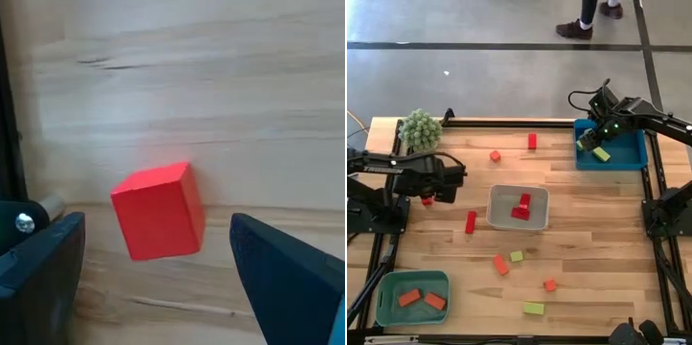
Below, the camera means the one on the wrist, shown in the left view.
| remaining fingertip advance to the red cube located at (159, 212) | 1.2 cm |
